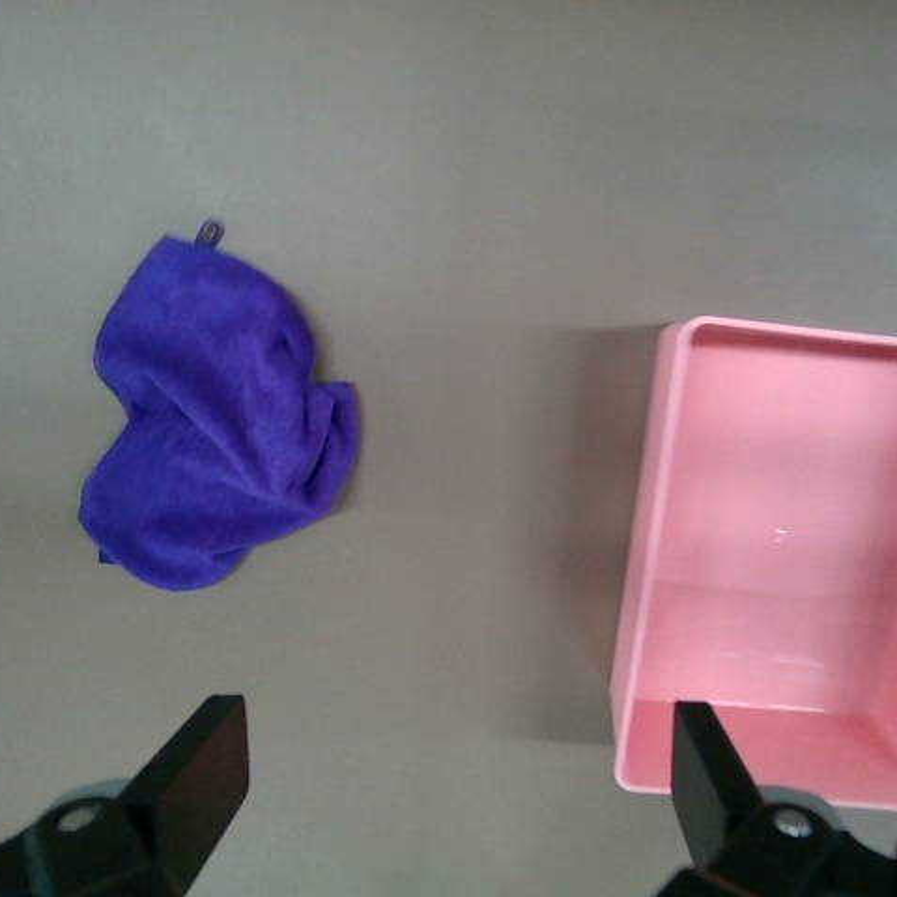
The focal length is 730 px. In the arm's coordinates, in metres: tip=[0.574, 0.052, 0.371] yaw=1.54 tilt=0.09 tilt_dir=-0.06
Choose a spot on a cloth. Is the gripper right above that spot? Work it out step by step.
Cloth: at (212, 440)
Spot straight below the gripper: (496, 425)
Gap right in the picture ≈ -0.198 m
Gap up in the picture ≈ -0.002 m
Picture right, in the arm's axes = (cos(yaw), sin(yaw)) = (cos(1.54), sin(1.54)) = (0.031, 1.000)
Picture up, in the arm's axes = (-sin(yaw), cos(yaw)) = (-1.000, 0.031)
Move = gap right · picture right + gap up · picture up = -0.198 · (0.031, 1.000) + (-0.002) · (-1.000, 0.031) = (-0.004, -0.198) m
Target = tip + move = (0.574, 0.052) + (-0.004, -0.198) = (0.570, -0.146) m
Length of the move = √((-0.004)² + (-0.198)²) = 0.198 m
Lined up (within 0.02 m)? 0.198 ≥ 0.02, so no
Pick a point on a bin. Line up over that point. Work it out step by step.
Bin: at (651, 561)
Spot straight below the gripper: (496, 425)
Gap right in the picture ≈ 0.099 m
Gap up in the picture ≈ -0.073 m
Picture right, in the arm's axes = (cos(yaw), sin(yaw)) = (cos(1.54), sin(1.54)) = (0.031, 1.000)
Picture up, in the arm's axes = (-sin(yaw), cos(yaw)) = (-1.000, 0.031)
Move = gap right · picture right + gap up · picture up = 0.099 · (0.031, 1.000) + (-0.073) · (-1.000, 0.031) = (0.076, 0.097) m
Target = tip + move = (0.574, 0.052) + (0.076, 0.097) = (0.650, 0.149) m
Length of the move = √(0.076² + 0.097²) = 0.123 m
Lined up to begin with (within 0.02 m)? 0.123 ≥ 0.02, so no
